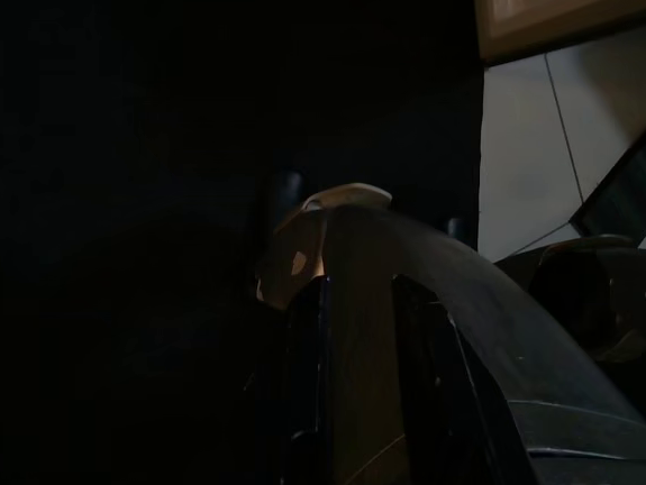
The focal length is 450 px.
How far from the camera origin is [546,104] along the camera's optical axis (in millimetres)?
714

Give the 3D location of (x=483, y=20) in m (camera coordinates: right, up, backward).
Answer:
(0.218, 0.301, -0.601)

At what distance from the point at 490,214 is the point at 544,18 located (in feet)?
0.980

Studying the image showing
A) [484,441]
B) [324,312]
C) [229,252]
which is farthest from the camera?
[229,252]

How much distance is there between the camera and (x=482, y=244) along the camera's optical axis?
712mm

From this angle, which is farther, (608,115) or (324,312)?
(608,115)

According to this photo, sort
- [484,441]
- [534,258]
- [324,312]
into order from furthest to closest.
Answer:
[534,258]
[324,312]
[484,441]

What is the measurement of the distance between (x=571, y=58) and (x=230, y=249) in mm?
621

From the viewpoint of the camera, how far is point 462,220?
2.266ft

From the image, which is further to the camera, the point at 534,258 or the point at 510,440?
the point at 534,258

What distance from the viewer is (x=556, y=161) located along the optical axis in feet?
2.413

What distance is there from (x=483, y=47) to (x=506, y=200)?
235 millimetres

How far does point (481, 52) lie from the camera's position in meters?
0.631

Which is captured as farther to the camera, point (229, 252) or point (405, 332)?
point (229, 252)

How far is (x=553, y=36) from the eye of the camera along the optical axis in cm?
48.7

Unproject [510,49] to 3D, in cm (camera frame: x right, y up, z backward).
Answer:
(24.1, 24.8, -57.0)

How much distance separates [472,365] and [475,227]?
660 millimetres

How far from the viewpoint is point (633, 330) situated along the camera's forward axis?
0.288 meters

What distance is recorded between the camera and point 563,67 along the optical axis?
0.716m

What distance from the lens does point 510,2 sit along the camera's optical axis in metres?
0.552

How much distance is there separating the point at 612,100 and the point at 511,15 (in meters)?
0.338

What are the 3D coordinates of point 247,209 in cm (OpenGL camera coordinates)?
(-10.0, 4.5, -60.0)

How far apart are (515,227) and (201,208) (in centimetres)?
49.4
